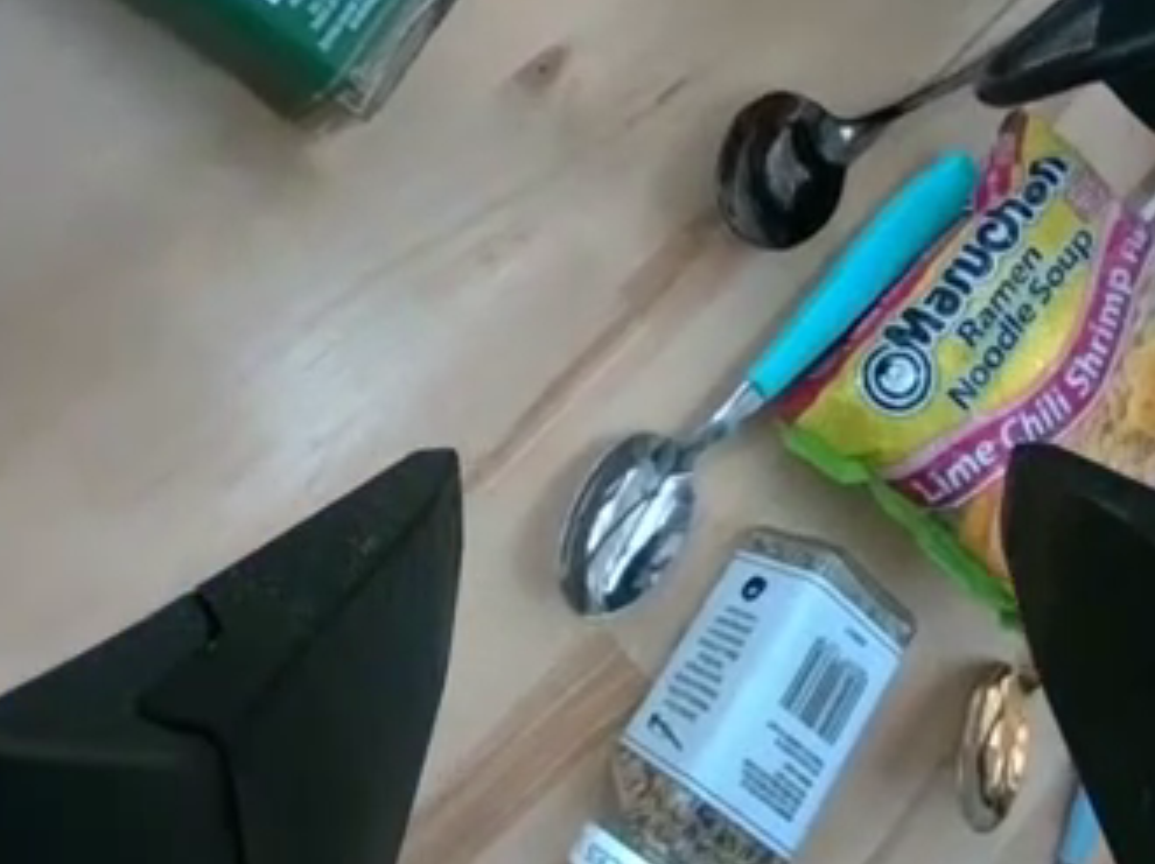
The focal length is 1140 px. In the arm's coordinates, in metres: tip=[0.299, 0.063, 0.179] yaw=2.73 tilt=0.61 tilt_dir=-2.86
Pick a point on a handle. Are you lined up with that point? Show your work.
Handle: pixel (929, 197)
Spot straight below the gripper: (306, 391)
Offset right in the picture ~ 0.192 m
Offset up in the picture ~ 0.058 m
Picture right, in the arm's axes = (cos(yaw), sin(yaw)) = (cos(2.73), sin(2.73)) = (-0.916, 0.400)
Picture up, in the arm's axes = (-sin(yaw), cos(yaw)) = (-0.400, -0.916)
Move = offset right * picture right + offset up * picture up = 0.192 * (-0.916, 0.400) + 0.058 * (-0.400, -0.916) = (-0.199, 0.024) m
Goal = tip + move = (0.299, 0.063) + (-0.199, 0.024) = (0.100, 0.087) m
Length of the move = sqrt((-0.199)**2 + 0.024**2) = 0.200 m
Lined up (within 0.02 m)? 0.200 >= 0.02, so no
